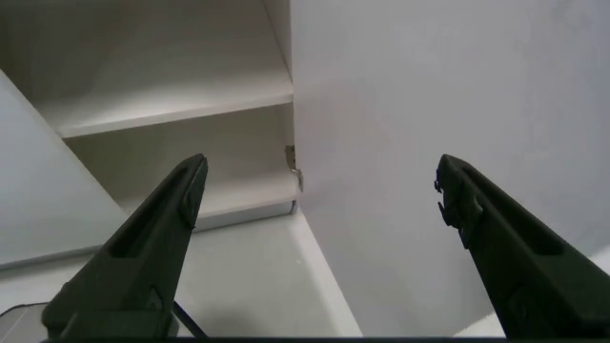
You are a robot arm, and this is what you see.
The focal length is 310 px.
Is the spot at pixel (146, 73) less than 30 cm from the camera?
Options: Yes | No
No
Looking at this photo, what's the depth of the spot at pixel (227, 95)?
Options: 209.3 cm | 426.7 cm | 50.3 cm | 102.6 cm
50.3 cm
What's the 3D distance the spot at pixel (148, 29) to the spot at pixel (146, 73)?
Options: 15.3 cm | 126.7 cm | 30.9 cm | 62.6 cm
15.3 cm
Out of the spot at pixel (213, 199) and the spot at pixel (412, 215), which one is the farther away?
Options: the spot at pixel (412, 215) | the spot at pixel (213, 199)
the spot at pixel (213, 199)
What depth would a depth sensor at the camera report for the spot at pixel (334, 77)?
Options: 73.1 cm | 33.3 cm | 15.2 cm | 6.9 cm
33.3 cm
